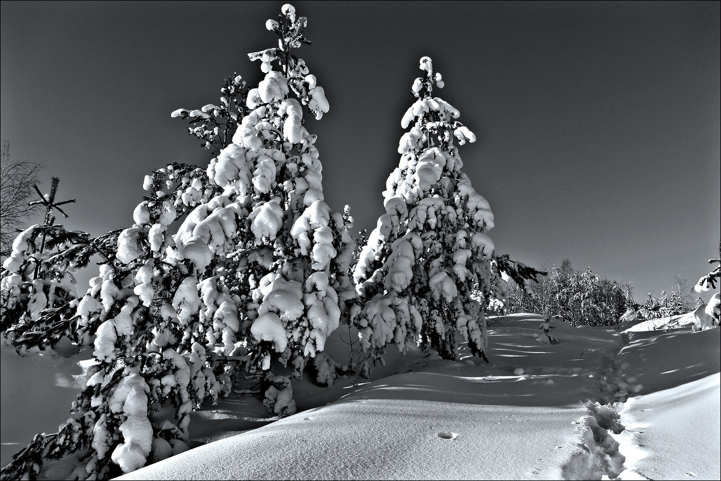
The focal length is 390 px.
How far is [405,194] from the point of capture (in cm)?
1057

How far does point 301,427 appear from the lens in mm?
4578

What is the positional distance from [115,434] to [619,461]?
5799 millimetres

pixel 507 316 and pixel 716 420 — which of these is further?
pixel 507 316

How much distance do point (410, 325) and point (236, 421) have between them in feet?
14.4

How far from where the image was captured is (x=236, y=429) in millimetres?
6125

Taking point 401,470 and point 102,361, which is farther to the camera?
point 102,361

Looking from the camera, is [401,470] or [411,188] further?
[411,188]

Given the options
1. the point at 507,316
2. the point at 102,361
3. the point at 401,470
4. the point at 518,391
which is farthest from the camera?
the point at 507,316

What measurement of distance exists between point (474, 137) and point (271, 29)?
231 inches

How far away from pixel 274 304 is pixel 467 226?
617 cm

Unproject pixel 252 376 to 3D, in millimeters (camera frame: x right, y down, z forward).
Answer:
(-2294, 2884, 8195)

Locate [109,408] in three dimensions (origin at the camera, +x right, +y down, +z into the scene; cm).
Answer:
(-331, 221, 510)

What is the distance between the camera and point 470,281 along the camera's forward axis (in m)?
10.8

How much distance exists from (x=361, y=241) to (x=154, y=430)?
1983cm

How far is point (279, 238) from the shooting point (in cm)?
794

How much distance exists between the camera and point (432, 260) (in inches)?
412

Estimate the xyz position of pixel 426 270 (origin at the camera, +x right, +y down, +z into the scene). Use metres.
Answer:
(1.81, 0.83, 10.66)

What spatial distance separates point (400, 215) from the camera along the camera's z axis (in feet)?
34.3

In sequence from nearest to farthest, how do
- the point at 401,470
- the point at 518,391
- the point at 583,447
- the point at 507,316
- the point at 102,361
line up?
1. the point at 401,470
2. the point at 583,447
3. the point at 102,361
4. the point at 518,391
5. the point at 507,316

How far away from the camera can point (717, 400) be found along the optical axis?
4.66 meters

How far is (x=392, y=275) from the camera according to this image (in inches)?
372

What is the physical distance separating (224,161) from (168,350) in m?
3.55
